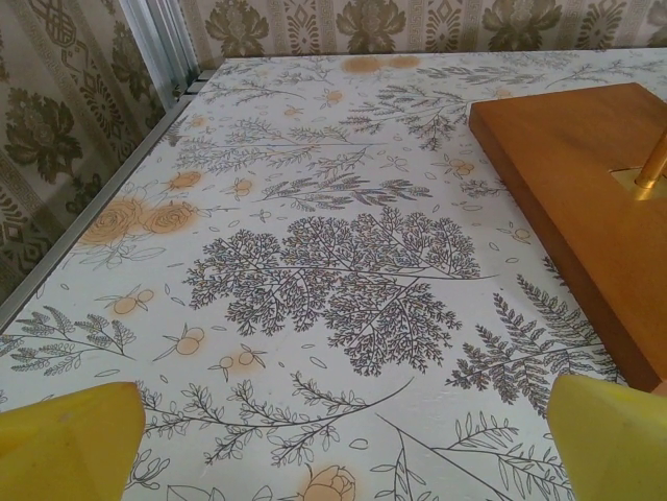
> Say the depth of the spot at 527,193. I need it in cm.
22.4
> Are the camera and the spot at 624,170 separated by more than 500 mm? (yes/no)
No.
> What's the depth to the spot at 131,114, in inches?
15.9
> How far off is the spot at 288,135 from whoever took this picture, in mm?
314
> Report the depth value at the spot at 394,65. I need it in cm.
38.4
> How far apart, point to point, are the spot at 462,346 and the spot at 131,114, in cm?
38.8
